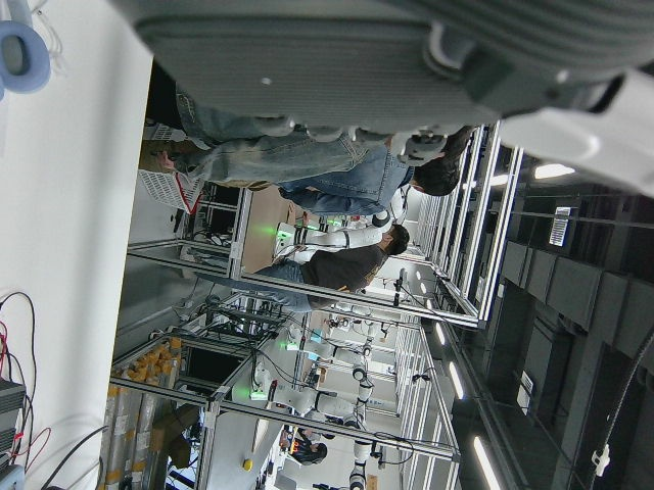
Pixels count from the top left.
> How far is the surface at (270,119) from me, looking through this camera, in centimetres? Digits only.
15.2
> Of the surface at (75,149) and the surface at (597,100), which one is farther from the camera?
surface at (75,149)
> Does the surface at (548,63) or the surface at (212,88) sit farther from the camera?
surface at (212,88)
> Measure how far the surface at (597,100) and the surface at (548,63) are from each other. In centimetres, please. Digits only.
2.1
> distance camera the surface at (196,86)
In centimetres, please. Digits only.
11.2
> Give the depth of the surface at (7,459) relative to the camera. In centimetres, please. Digits only.
88.0
> Tell me how far it is between the surface at (196,86) and the surface at (270,119). In centimetres, please. Digits only.
4.2
